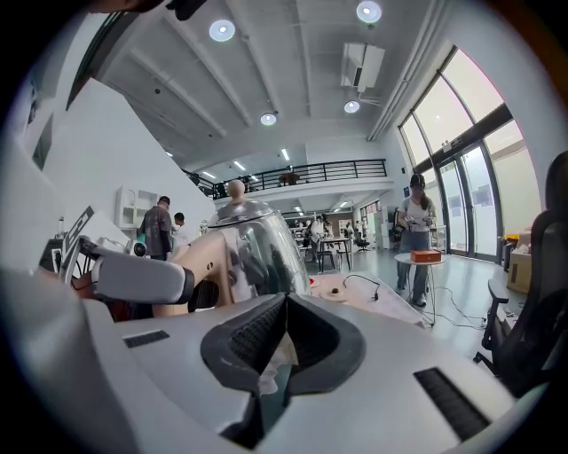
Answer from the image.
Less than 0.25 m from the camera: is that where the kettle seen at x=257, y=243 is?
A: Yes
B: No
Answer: A
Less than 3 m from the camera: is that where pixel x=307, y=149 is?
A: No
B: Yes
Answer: A
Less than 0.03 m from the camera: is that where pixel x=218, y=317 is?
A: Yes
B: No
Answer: B
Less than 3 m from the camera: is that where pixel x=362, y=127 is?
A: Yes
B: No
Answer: B
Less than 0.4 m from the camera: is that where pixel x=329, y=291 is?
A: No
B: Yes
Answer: A
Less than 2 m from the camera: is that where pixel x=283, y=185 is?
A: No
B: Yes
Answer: A
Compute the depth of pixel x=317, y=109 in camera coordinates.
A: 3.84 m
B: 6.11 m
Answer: A
